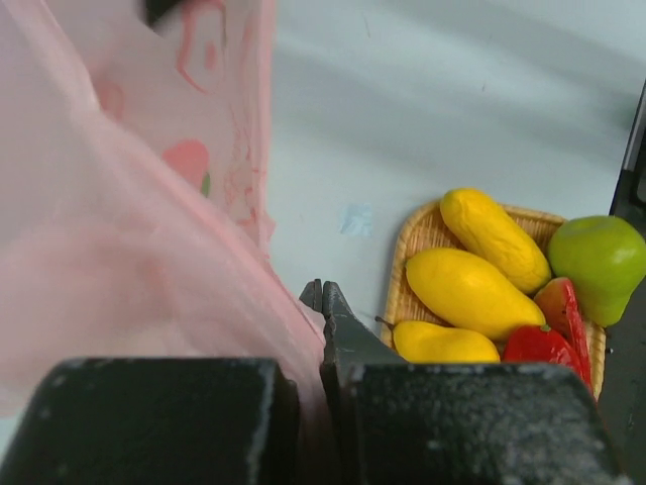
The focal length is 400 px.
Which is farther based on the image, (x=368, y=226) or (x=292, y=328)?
(x=368, y=226)

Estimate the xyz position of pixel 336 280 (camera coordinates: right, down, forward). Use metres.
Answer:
(0.010, 0.033, 0.374)

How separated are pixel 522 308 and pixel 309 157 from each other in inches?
9.31

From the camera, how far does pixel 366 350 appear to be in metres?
0.088

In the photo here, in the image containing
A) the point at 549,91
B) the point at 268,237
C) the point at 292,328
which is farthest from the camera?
the point at 549,91

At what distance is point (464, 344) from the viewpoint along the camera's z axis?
0.305 m

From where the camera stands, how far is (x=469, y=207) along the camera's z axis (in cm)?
32.8

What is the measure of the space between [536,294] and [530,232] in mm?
64

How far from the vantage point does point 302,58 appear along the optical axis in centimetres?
41.1

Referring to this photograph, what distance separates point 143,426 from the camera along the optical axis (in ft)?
0.104

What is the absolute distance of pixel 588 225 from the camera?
1.058 feet

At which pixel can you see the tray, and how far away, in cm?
[404, 254], 35.6 cm

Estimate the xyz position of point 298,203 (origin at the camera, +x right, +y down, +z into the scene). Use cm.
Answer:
(-2.7, -4.1, 38.5)

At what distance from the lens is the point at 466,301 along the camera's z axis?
12.40 inches

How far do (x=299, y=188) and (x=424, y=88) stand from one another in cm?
17.1

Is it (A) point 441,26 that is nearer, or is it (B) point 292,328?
(B) point 292,328

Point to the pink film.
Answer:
[131,254]

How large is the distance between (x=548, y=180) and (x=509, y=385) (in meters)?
0.431

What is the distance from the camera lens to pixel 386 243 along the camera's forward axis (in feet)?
1.253
